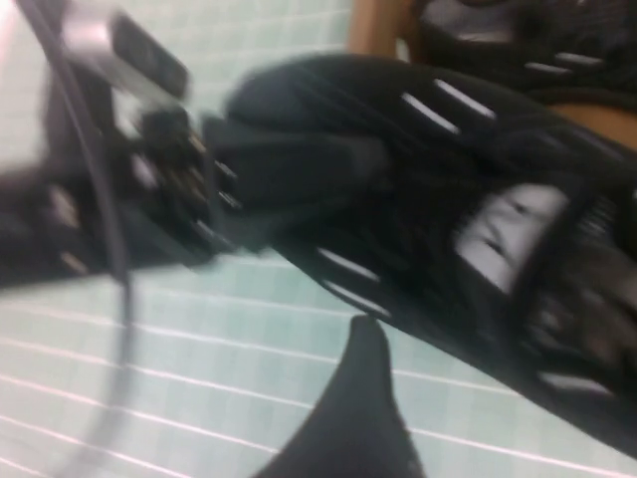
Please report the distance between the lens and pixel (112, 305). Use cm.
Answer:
approx. 67.2 centimeters
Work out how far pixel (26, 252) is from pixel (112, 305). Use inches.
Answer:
approx. 17.1 inches
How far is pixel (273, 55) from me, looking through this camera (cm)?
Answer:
approx. 69.0 centimeters
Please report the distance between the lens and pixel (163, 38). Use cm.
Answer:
approx. 79.9 centimeters
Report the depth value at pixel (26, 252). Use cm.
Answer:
approx. 25.4 centimeters
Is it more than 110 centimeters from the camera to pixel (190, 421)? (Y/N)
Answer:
N
